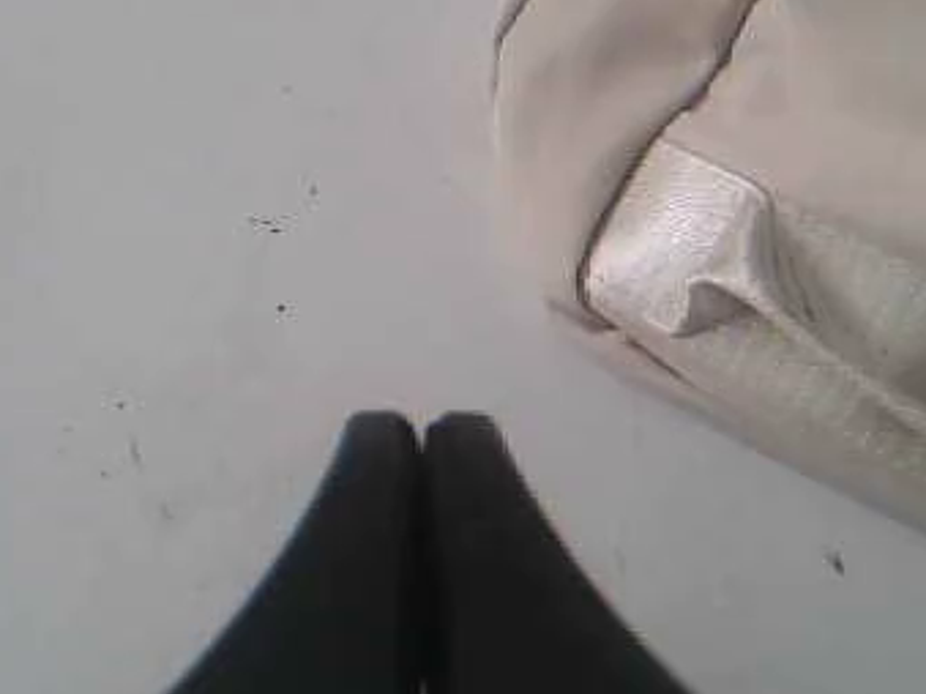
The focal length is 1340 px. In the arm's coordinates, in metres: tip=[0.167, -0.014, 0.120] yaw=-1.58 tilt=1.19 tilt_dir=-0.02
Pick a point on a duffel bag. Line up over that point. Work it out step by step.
Duffel bag: pixel (900, 23)
Going straight down, the gripper lands: below the image
Offset right in the image ≈ 0.095 m
Offset up in the image ≈ 0.142 m
Image right, in the arm's axes = (cos(yaw), sin(yaw)) = (cos(-1.58), sin(-1.58)) = (-0.009, -1.000)
Image up, in the arm's axes = (-sin(yaw), cos(yaw)) = (1.000, -0.009)
Move = offset right · image right + offset up · image up = 0.095 · (-0.009, -1.000) + 0.142 · (1.000, -0.009) = (0.141, -0.096) m
Goal = tip + move = (0.167, -0.014) + (0.141, -0.096) = (0.308, -0.110) m
Distance to move = √(0.141² + (-0.096)²) = 0.171 m
Lined up to begin with (within 0.02 m)? 0.171 ≥ 0.02, so no
